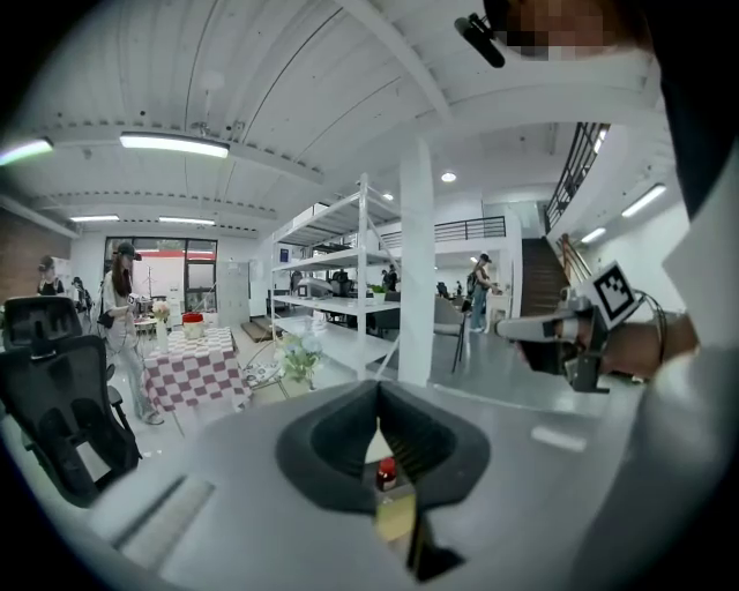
z offset the spot at pixel (256, 155) from the spot at pixel (418, 179) (m) ... 0.21
farther object (the spot at pixel (403, 159) | the spot at pixel (356, 177)) ... spot at pixel (356, 177)
the spot at pixel (256, 155) distance from the spot at pixel (331, 328) (m) ... 2.44
depth at the spot at pixel (402, 359) (m) ... 1.51
depth at the spot at pixel (337, 360) (m) ... 1.37
